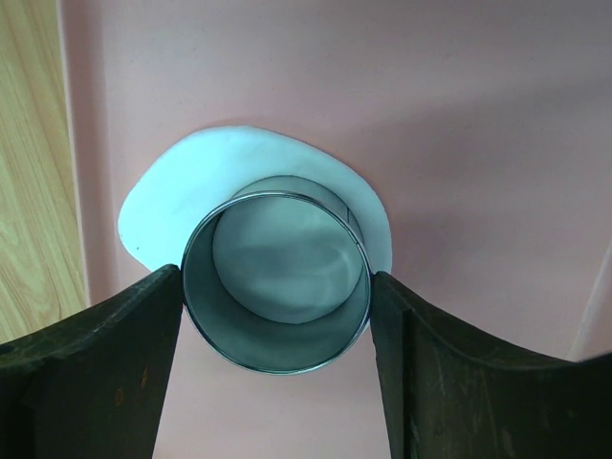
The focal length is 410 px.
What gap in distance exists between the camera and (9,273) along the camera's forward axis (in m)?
0.194

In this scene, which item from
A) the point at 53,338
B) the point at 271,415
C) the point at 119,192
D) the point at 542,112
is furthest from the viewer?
the point at 271,415

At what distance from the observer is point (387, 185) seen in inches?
6.37

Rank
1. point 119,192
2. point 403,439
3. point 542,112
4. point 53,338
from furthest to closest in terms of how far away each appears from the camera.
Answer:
point 119,192
point 542,112
point 403,439
point 53,338

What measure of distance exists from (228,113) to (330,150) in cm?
4.2

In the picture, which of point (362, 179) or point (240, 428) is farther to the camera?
point (240, 428)

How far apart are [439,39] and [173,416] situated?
8.42 inches

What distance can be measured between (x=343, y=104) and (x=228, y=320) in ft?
0.327

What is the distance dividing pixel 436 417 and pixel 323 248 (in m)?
0.095

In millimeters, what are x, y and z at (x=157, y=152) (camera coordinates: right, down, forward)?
(-61, -32, 166)

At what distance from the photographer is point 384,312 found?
12.5cm

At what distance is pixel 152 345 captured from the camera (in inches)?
4.38

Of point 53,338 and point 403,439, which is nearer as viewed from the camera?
point 53,338

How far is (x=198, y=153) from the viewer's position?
0.162 meters

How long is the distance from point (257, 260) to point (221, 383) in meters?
0.072

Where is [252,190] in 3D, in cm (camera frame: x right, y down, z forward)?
(-2.0, -1.5, 15.7)

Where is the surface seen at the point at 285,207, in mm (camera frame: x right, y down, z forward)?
(-9, -9, 168)

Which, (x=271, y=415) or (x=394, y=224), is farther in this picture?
(x=271, y=415)

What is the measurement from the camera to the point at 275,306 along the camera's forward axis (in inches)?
7.24

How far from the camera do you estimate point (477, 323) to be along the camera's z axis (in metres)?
0.179

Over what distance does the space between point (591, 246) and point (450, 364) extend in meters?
0.124

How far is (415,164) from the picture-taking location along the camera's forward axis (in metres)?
0.158

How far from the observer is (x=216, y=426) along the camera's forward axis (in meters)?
0.214
